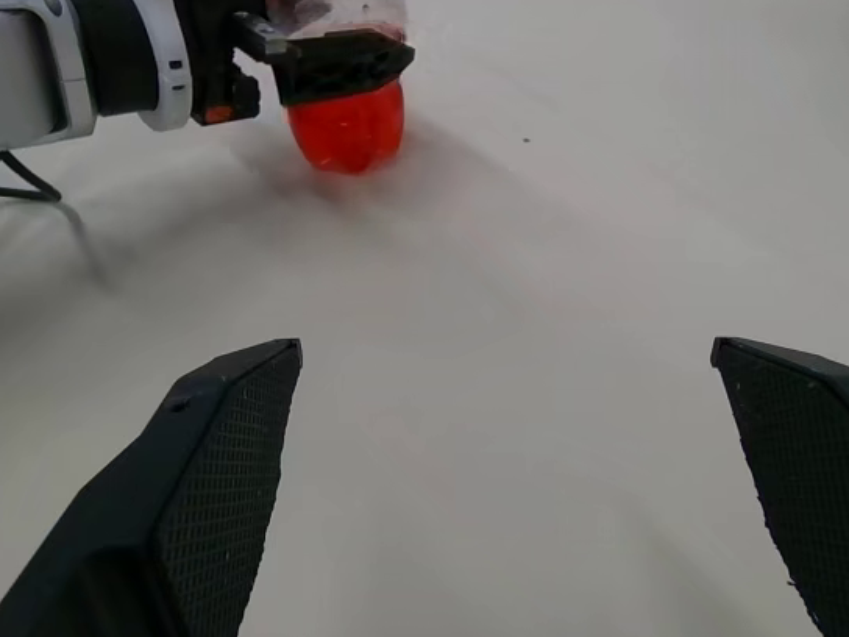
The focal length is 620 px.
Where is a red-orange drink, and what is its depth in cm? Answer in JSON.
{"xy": [348, 127], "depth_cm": 31.8}
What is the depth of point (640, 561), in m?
0.185
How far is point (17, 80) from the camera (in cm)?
23.0
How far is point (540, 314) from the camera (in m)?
0.266
